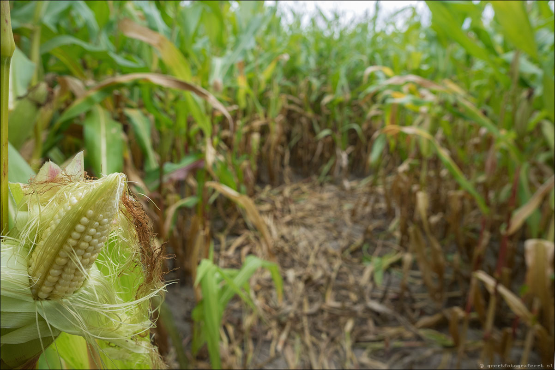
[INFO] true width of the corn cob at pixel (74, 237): 4.8 cm
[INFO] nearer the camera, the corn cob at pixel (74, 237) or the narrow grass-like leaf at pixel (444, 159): the corn cob
